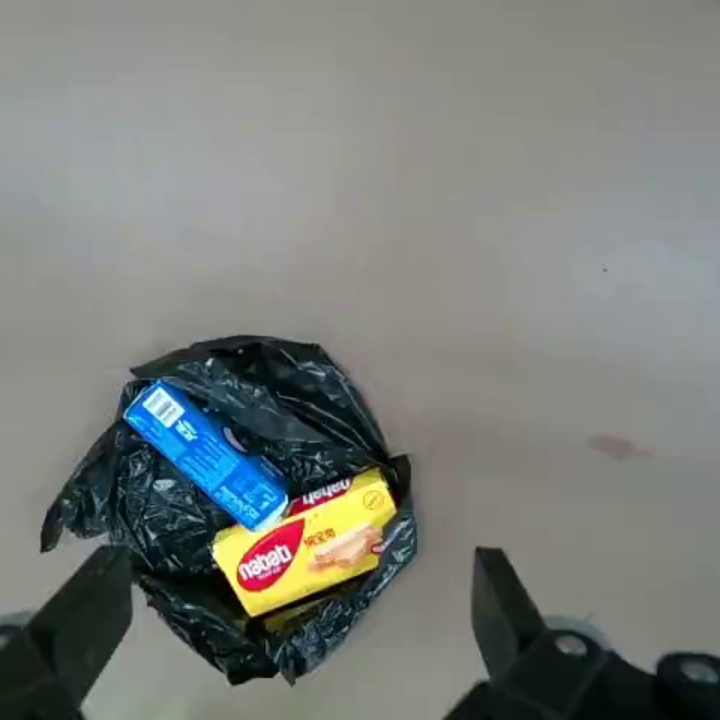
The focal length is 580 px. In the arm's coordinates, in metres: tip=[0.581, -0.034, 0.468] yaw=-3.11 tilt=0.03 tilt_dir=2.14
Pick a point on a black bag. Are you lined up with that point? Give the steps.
Black bag: at (288, 374)
Spot straight below the gripper: (328, 349)
Gap right in the image ≈ -0.040 m
Gap up in the image ≈ -0.021 m
Image right, in the arm's axes = (cos(yaw), sin(yaw)) = (cos(-3.11), sin(-3.11)) = (-1.000, -0.032)
Image up, in the arm's axes = (-sin(yaw), cos(yaw)) = (0.032, -1.000)
Move = gap right · image right + gap up · image up = -0.040 · (-1.000, -0.032) + (-0.021) · (0.032, -1.000) = (0.039, 0.022) m
Target = tip + move = (0.581, -0.034) + (0.039, 0.022) = (0.620, -0.012) m
Distance to move = √(0.039² + 0.022²) = 0.045 m
Lined up (within 0.02 m)? 0.045 ≥ 0.02, so no
